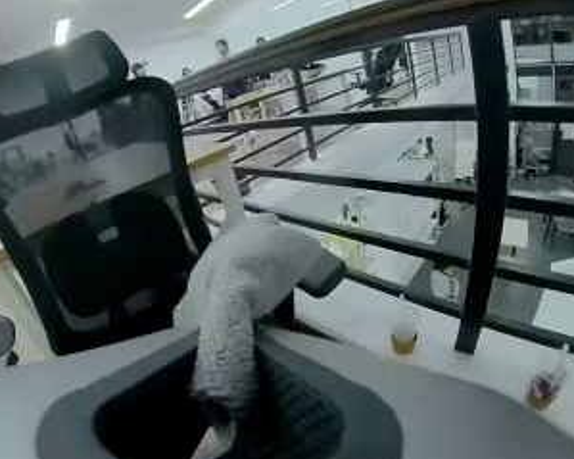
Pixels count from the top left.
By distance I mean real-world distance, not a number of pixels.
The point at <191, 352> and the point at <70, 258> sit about 61.5 cm from each other.
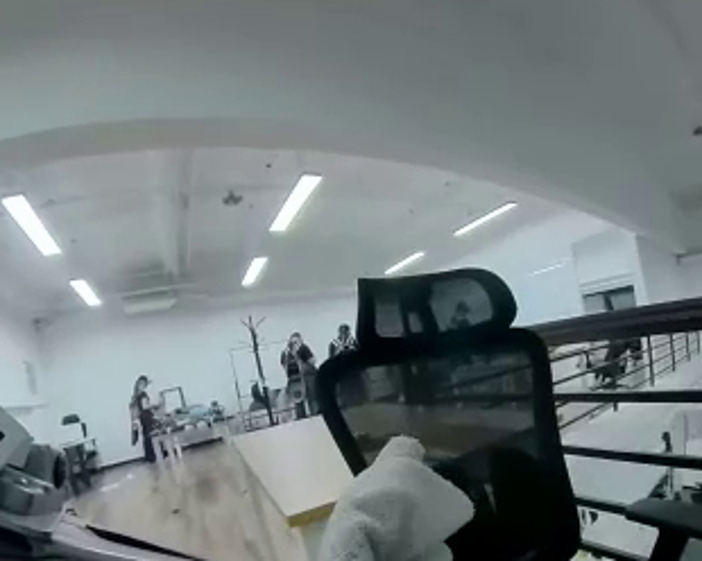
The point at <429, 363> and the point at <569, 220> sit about 520.5 cm from each other.
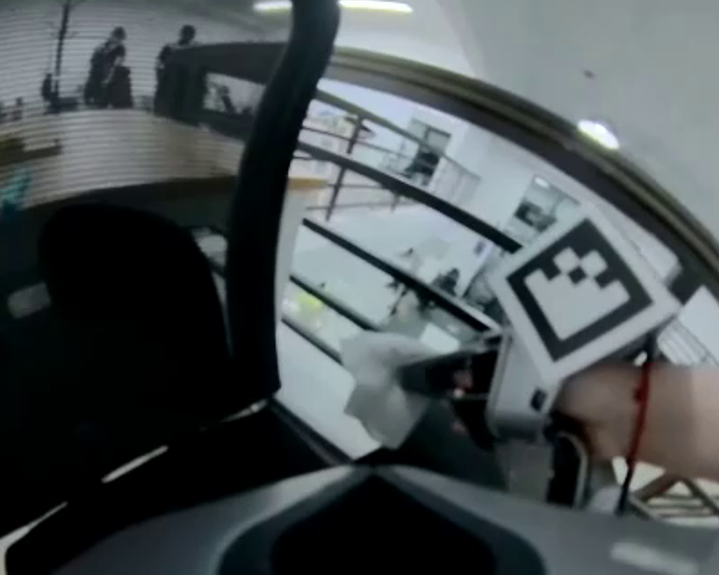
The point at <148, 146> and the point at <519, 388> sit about 28.6 cm from each other.
